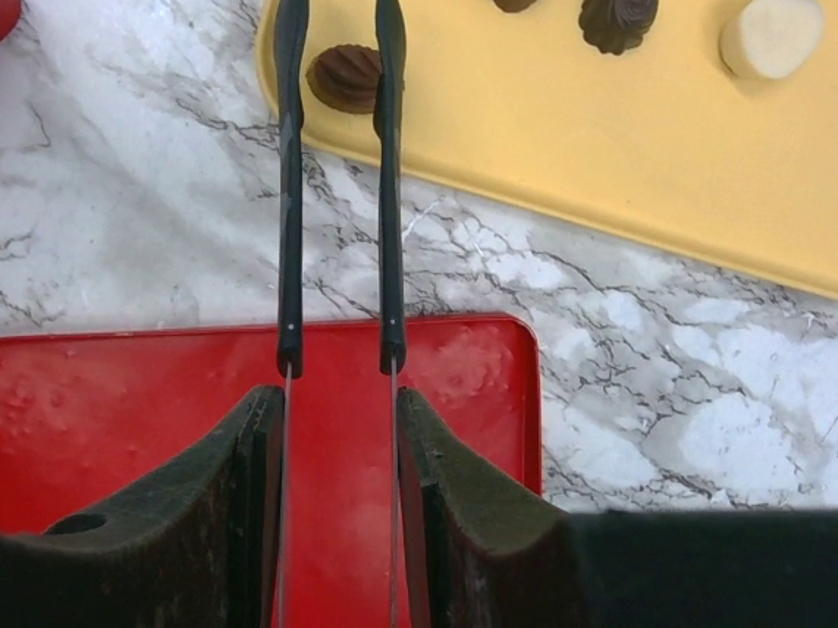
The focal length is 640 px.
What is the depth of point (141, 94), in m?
0.239
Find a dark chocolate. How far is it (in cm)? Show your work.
Position in the image: (344, 72)
Endpoints: (337, 109), (349, 44)
Apparent size = sqrt((349 - 337)^2 + (109 - 44)^2) = 66 px
True size ≈ 2.3 cm
Distance = focal length * true size / apparent size = 640 * 2.3 / 66 = 22.3 cm
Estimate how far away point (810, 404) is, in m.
0.294
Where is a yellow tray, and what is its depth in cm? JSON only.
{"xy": [802, 179], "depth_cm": 27.0}
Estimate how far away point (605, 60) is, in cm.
25.3
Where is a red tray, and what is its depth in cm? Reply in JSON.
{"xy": [50, 417], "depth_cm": 25.4}
